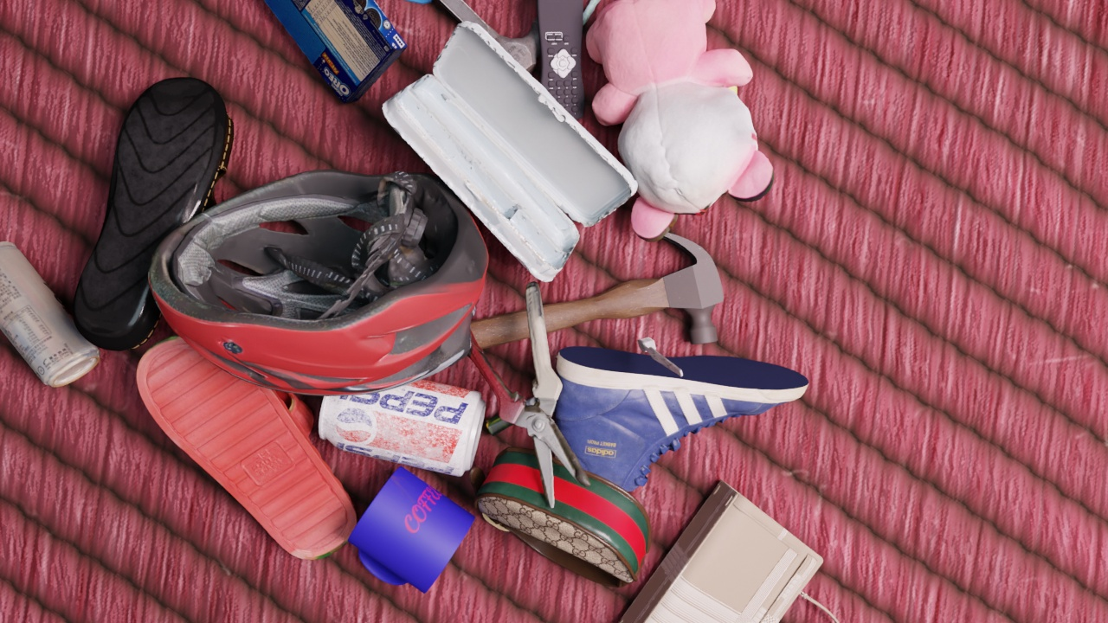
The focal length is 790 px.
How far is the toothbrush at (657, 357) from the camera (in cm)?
63.8
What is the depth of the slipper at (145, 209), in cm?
72.5
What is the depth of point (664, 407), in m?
0.669
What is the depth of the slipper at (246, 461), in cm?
73.3
